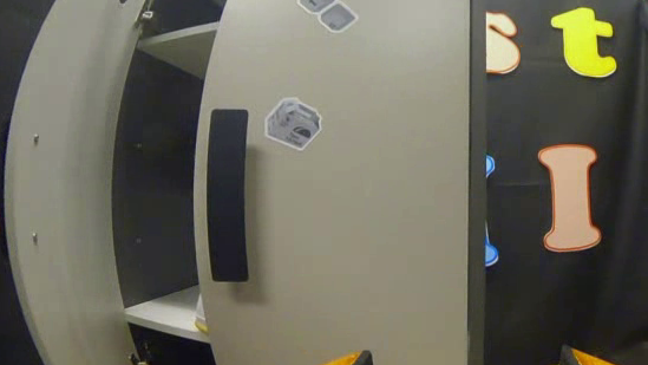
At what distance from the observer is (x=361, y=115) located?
33.4 centimetres

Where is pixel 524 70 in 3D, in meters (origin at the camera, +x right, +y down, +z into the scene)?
(0.578, -0.401, 0.983)

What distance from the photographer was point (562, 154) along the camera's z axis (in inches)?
36.40

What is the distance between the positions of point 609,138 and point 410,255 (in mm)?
958

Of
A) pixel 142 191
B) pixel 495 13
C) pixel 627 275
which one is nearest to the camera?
pixel 142 191

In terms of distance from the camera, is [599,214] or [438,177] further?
[599,214]

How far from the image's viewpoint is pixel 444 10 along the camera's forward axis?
0.344m

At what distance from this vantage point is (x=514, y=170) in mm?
964

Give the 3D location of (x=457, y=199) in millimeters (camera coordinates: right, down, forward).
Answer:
(123, 17, 334)

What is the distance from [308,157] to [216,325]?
18.5cm

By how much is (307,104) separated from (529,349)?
1.041 metres

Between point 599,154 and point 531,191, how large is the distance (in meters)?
0.255

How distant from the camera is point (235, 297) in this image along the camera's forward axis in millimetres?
312

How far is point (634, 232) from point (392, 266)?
0.944m

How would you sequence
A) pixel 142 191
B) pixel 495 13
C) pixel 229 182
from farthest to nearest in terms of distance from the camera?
pixel 495 13
pixel 142 191
pixel 229 182

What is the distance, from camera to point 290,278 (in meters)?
0.319

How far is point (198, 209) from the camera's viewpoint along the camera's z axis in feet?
1.013

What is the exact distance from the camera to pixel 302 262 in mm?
322

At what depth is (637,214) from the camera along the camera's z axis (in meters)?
0.804

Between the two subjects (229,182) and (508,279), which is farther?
(508,279)

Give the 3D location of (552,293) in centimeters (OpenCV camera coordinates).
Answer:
(63.3, 36.9, 89.2)

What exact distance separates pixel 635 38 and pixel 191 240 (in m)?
1.435

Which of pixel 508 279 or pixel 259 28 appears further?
pixel 508 279
